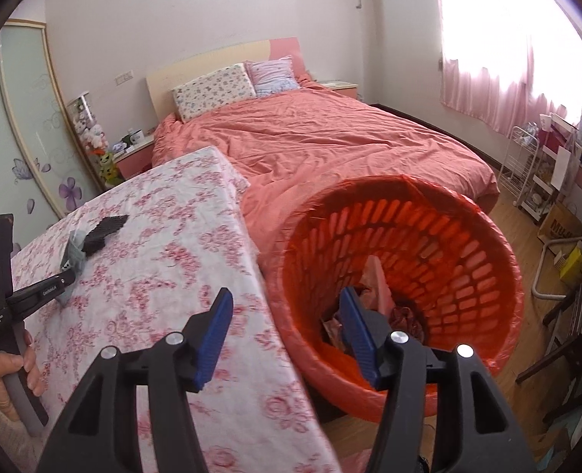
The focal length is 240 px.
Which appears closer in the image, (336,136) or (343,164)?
(343,164)

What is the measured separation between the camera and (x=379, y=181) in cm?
28.8

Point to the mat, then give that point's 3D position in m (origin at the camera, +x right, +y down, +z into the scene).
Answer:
(104, 227), at (-0.288, -0.013, 0.282)

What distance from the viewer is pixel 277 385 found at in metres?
0.134

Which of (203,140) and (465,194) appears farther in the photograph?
(203,140)

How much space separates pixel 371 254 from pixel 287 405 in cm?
29.1

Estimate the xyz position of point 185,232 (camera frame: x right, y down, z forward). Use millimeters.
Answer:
(-122, -5, 254)

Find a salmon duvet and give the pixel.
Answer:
(327, 147)

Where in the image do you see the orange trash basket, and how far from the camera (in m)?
(462,254), 0.260 m

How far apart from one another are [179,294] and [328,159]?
0.760m

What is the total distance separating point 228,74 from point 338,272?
6.577 ft

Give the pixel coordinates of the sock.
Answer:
(74, 250)

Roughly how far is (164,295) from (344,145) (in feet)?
3.095

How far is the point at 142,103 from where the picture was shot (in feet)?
5.233

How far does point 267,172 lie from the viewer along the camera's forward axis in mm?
836

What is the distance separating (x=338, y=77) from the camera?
2259 millimetres

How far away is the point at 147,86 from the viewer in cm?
151.9

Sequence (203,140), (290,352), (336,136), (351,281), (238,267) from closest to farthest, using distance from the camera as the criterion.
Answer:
(290,352) → (238,267) → (351,281) → (336,136) → (203,140)

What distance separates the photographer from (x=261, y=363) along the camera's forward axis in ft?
0.479

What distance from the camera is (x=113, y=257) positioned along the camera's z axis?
240mm

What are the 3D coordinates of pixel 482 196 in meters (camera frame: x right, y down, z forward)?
(0.915, -0.189, 0.841)
